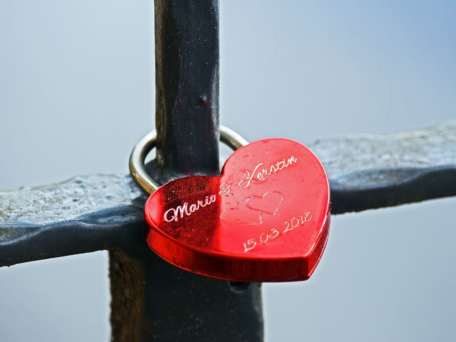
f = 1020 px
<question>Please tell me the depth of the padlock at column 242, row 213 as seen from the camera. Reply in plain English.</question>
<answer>Roughly 11.2 in from the viewpoint.</answer>
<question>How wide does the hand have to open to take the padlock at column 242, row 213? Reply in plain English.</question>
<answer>Something like 2.0 in.</answer>
